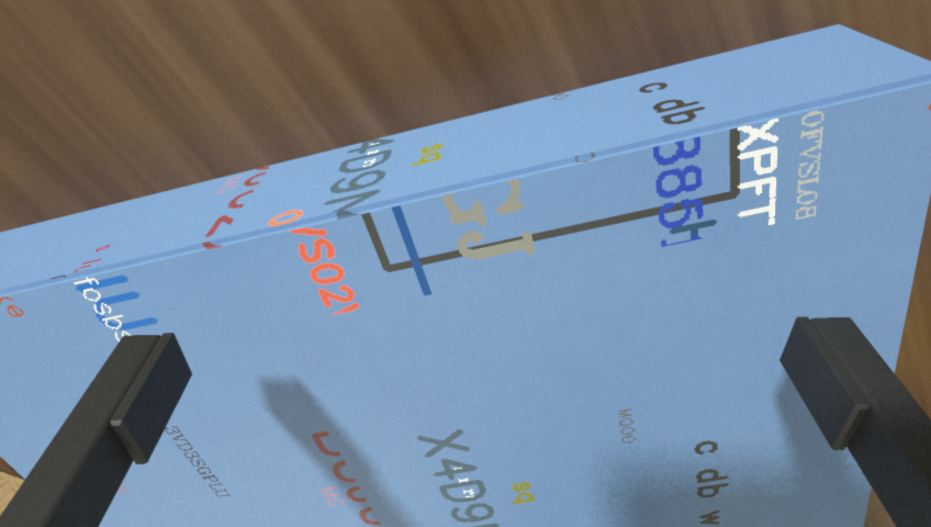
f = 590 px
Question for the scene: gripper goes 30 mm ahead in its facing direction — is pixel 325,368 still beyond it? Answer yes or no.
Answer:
No.
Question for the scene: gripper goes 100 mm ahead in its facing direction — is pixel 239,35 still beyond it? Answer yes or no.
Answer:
No.
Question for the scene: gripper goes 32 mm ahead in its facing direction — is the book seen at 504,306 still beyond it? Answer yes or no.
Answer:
No.
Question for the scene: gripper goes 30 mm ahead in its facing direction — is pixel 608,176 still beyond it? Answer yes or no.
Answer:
No.
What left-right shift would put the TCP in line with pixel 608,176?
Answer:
That's 20 mm to the right.
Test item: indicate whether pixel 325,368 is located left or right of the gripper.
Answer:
Left.
